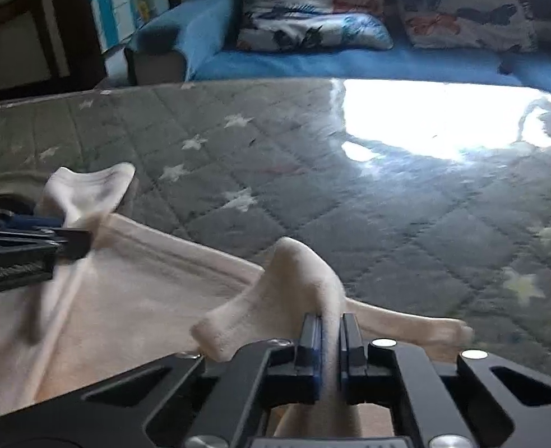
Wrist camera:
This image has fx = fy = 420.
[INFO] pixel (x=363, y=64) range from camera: 134 centimeters
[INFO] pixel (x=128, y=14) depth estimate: 315 centimeters
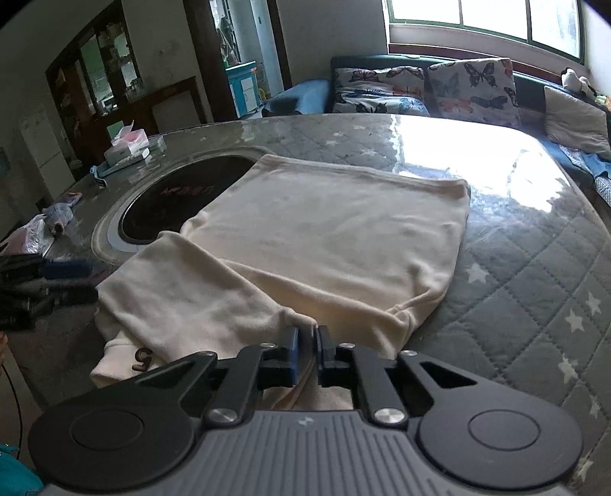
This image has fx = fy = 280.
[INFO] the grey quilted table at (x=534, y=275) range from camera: 18 centimeters
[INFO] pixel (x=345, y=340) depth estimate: 16 centimeters
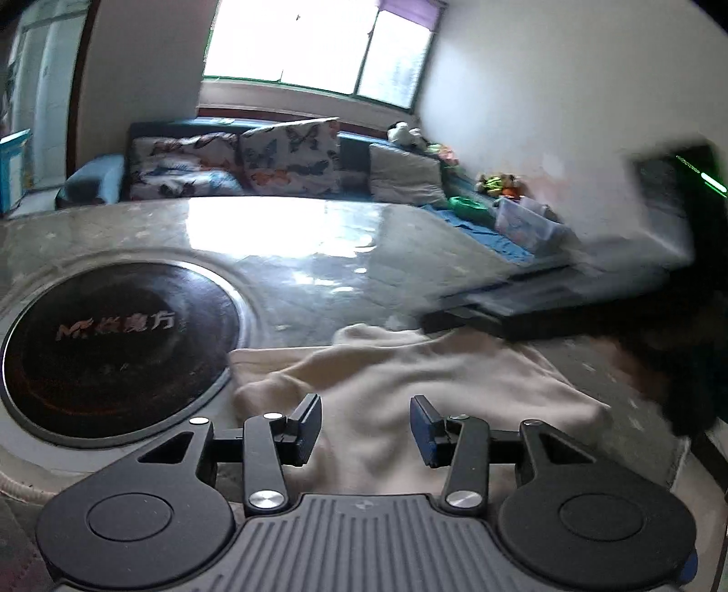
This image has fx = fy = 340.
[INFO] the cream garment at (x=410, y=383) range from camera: 22 centimeters
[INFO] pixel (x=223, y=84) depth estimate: 191 centimeters
